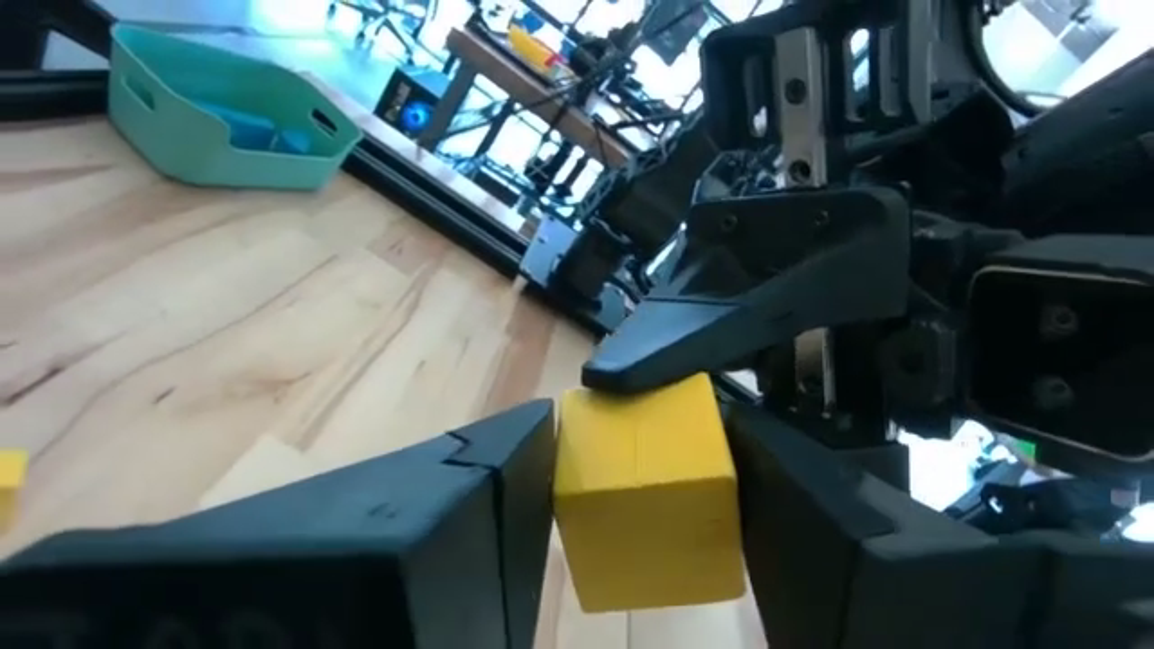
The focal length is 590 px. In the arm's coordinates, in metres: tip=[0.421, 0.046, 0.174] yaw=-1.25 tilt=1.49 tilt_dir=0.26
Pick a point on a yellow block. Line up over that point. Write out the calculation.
Yellow block: pixel (648, 485)
Where the gripper would land: (636, 432)
Offset right in the picture ≈ -0.002 m
Offset up in the picture ≈ -0.019 m
Picture right, in the arm's axes = (cos(yaw), sin(yaw)) = (cos(-1.25), sin(-1.25)) = (0.315, -0.949)
Picture up, in the arm's axes = (-sin(yaw), cos(yaw)) = (0.949, 0.315)
Move = offset right · picture right + offset up · picture up = -0.002 · (0.315, -0.949) + (-0.019) · (0.949, 0.315) = (-0.019, -0.004) m
New position = tip + move = (0.421, 0.046) + (-0.019, -0.004) = (0.402, 0.042) m
Distance to move = √((-0.019)² + (-0.004)²) = 0.019 m
Lined up already (within 0.02 m)? 0.019 < 0.02, so yes
